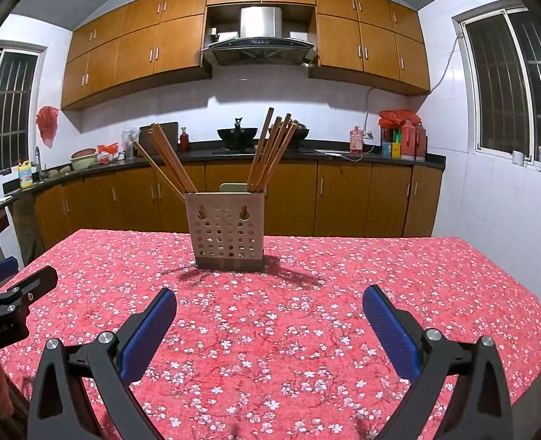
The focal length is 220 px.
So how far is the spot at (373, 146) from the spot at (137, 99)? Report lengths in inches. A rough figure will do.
~96in
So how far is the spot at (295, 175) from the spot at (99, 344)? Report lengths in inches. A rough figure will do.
~59in
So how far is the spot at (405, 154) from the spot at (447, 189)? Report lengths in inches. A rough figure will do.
~19in
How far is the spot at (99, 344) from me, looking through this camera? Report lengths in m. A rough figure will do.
~0.05m
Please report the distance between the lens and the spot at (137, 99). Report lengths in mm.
~1751mm
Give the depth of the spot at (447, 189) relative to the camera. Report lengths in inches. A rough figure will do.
~58in
